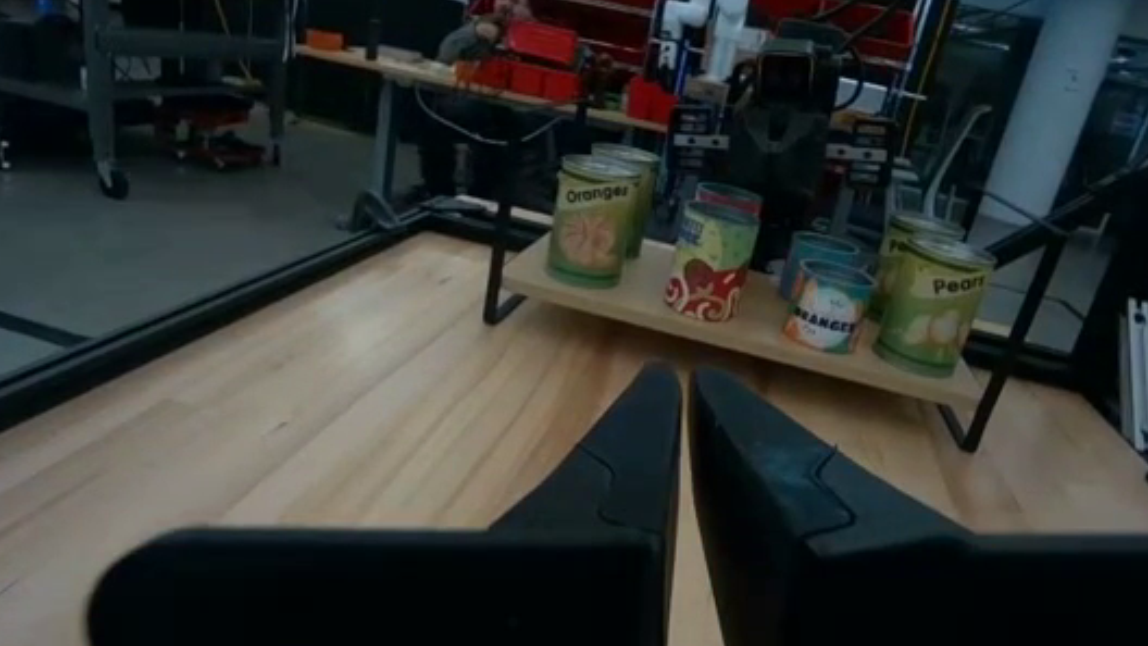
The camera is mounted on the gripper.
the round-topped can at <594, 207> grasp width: 6.2 cm
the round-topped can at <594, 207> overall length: 10.7 cm
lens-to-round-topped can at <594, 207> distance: 57.5 cm
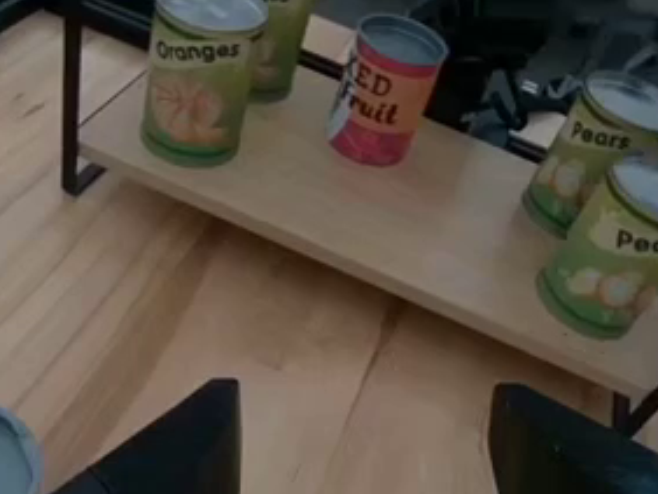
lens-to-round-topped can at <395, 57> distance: 50.0 cm
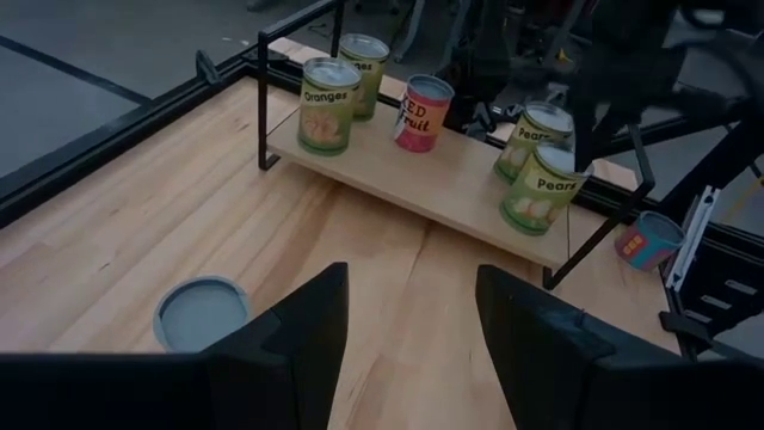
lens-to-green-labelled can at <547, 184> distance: 42.5 cm
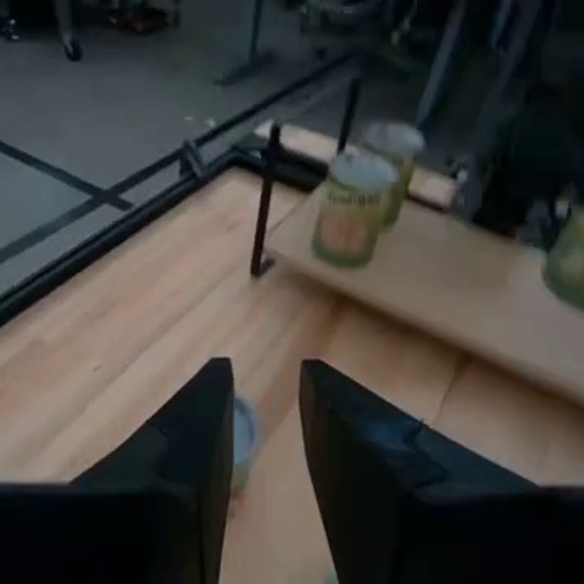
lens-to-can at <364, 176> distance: 50.3 cm
